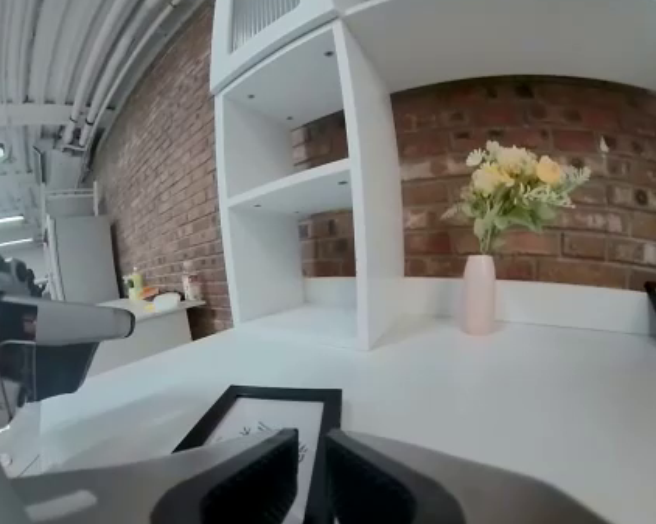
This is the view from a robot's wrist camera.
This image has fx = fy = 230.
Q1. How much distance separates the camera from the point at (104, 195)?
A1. 190.7 cm or so.

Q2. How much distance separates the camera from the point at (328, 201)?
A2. 46.3 cm or so.

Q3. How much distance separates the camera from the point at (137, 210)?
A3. 137.4 cm or so.

